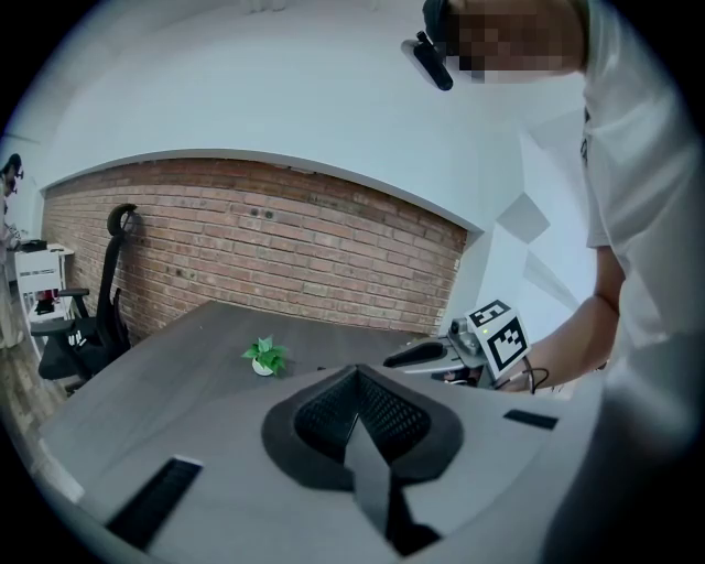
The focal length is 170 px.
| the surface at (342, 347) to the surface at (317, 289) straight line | 301 millimeters |
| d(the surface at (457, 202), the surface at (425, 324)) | 696 millimeters |
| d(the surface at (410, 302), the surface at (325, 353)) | 548 millimeters |
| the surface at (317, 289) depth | 777 millimeters |
